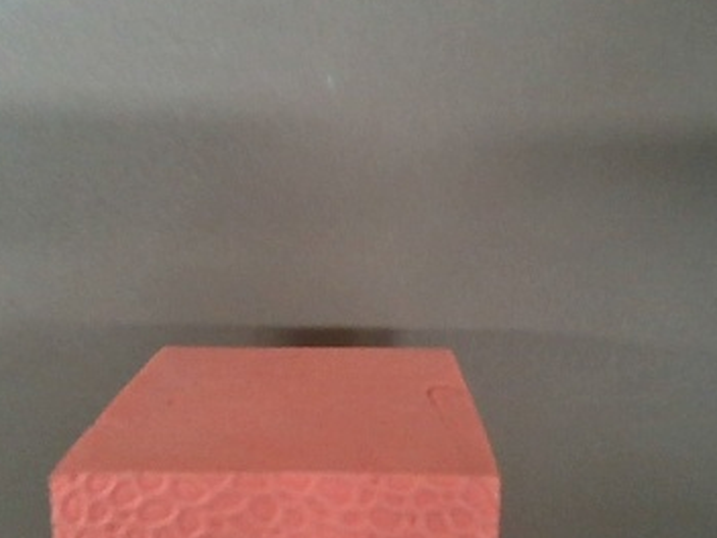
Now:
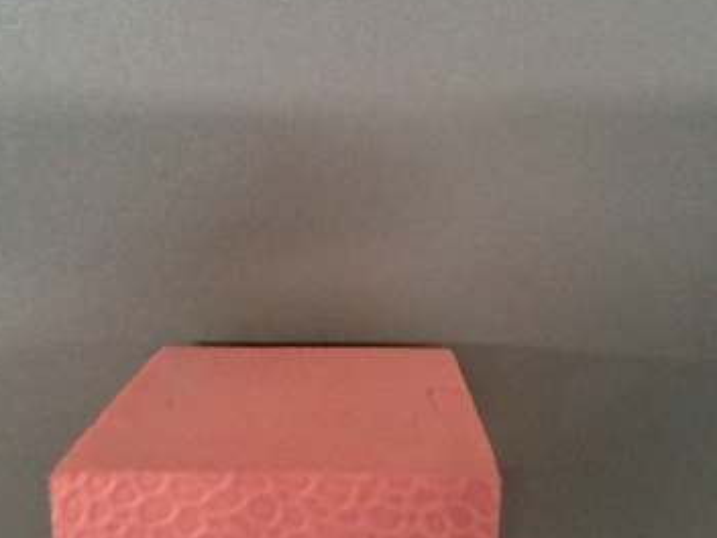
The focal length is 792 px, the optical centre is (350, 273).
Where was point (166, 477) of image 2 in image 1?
moved
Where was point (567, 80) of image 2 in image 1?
[560, 164]
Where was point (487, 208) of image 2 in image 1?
[489, 268]
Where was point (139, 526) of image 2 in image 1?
moved
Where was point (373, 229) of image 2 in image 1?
[390, 282]
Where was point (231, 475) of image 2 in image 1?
moved
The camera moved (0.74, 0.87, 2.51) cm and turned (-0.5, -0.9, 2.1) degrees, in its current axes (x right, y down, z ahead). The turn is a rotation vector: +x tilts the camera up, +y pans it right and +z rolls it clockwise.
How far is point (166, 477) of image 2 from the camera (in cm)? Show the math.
In image 1: it moved, so can't triangulate
Depth by eye ≈ 10.0 cm
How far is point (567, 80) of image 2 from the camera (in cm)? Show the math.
In image 1: (560, 164)
Lens distortion: small
Without the rotation = (560, 164) rotated by (0.5, 0.9, -2.1) degrees = (569, 149)
Shift in y = 149 − 80 = 69 px
Pixels from centre = 149 − 273 = -124 px
Depth = (focal length × move down − pixels from centre × move ahead) / shift = (792 × 0.87 − (-124) × 2.51) / 69 = (689.04 − (-311.24)) / 69 = 1000.28 / 69 = 14.5 cm
